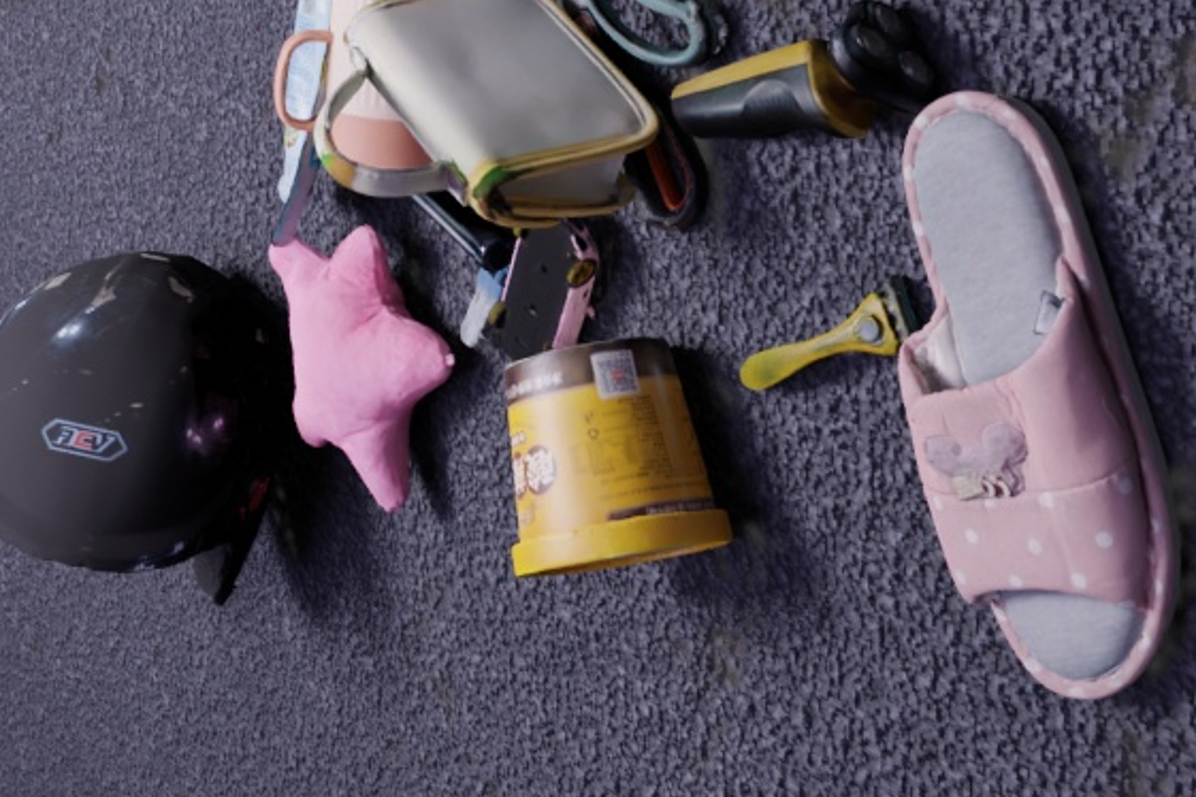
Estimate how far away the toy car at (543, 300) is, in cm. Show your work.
Edges: (572, 222), (523, 359)
Real size ≈ 8.5 cm
Apparent size = √((572 - 523)² + (359 - 222)²) = 145 px
Focal length ≈ 1960 px
Distance from the camera = focal length × real size / apparent size = 1960 × 8.5 / 145 = 114.9 cm
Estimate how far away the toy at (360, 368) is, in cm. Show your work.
Edges: (348, 234), (393, 512)
Real size ≈ 18.6 cm
Apparent size = √((393 - 348)² + (512 - 234)²) = 282 px
Distance from the camera = focal length × real size / apparent size = 1960 × 18.6 / 282 = 129.3 cm
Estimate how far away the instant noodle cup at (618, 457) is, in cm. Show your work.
Edges: (618, 340), (618, 566)
Real size ≈ 12.3 cm
Apparent size = 566 - 340 = 226 px
Distance from the camera = focal length × real size / apparent size = 1960 × 12.3 / 226 = 106.7 cm
